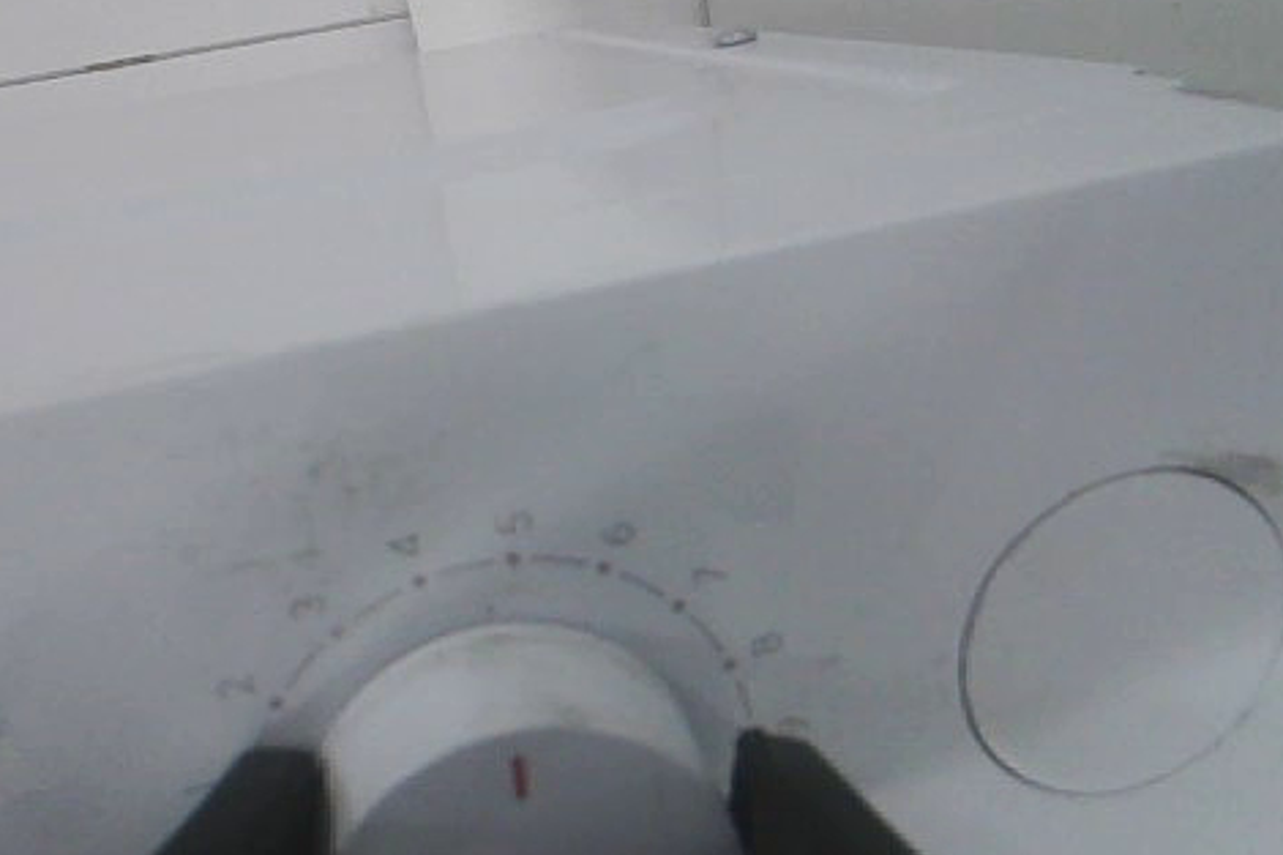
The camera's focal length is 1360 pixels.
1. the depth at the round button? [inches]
5.4 inches or so.
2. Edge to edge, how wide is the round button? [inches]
Just about 1.4 inches.
